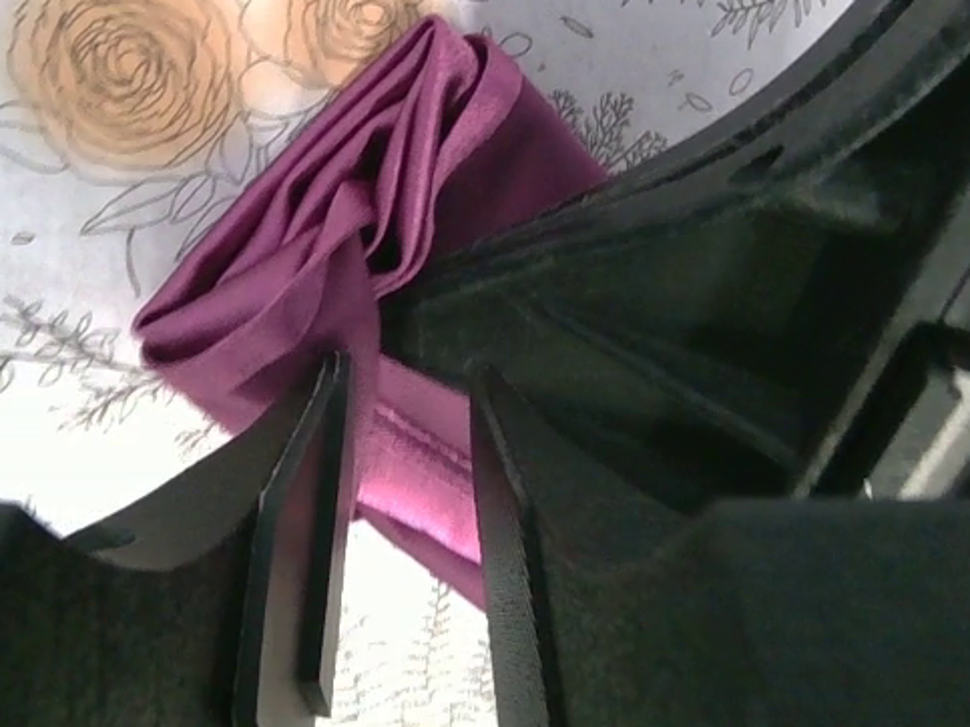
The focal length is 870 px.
- Distance from the jaw tips to the thin cloth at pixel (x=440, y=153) along the approach axis? (Unit: millimeters)
- The thin cloth: 31 mm.
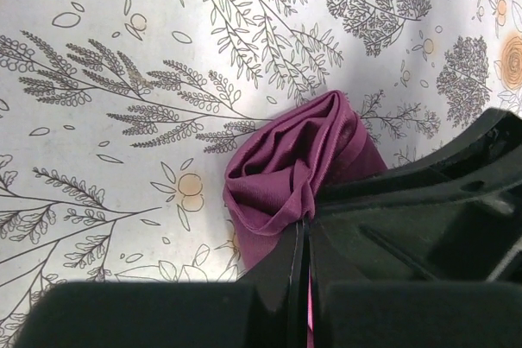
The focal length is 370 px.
- Distance from the jaw tips to the thin cloth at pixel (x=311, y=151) along the approach axis? (Unit: millimeters)
- The thin cloth: 35 mm.
